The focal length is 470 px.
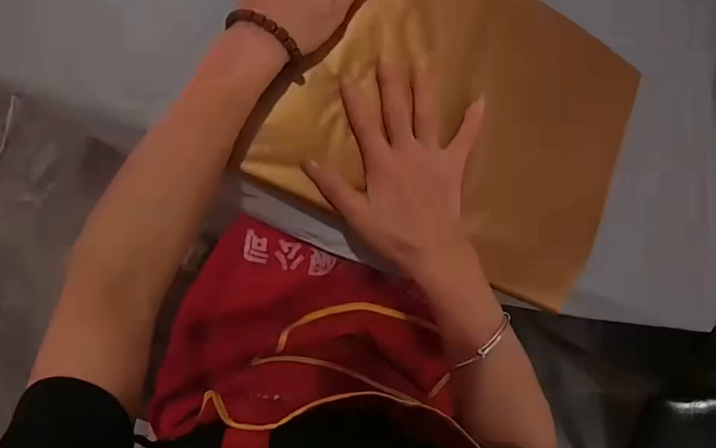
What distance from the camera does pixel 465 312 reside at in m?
0.322

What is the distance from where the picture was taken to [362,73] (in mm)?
346

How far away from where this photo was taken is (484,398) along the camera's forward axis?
31.5 cm

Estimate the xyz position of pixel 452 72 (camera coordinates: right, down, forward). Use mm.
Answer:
(79, -117, 356)

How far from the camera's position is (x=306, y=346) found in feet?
1.466

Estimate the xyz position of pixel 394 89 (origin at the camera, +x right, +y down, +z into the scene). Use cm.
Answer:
(3.0, -10.2, 34.9)

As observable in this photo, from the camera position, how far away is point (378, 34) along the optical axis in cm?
34.7

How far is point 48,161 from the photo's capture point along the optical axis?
0.767 m

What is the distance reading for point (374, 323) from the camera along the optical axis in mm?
468

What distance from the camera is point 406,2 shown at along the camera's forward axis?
34.8 cm

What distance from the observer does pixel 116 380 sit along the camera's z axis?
0.219 m
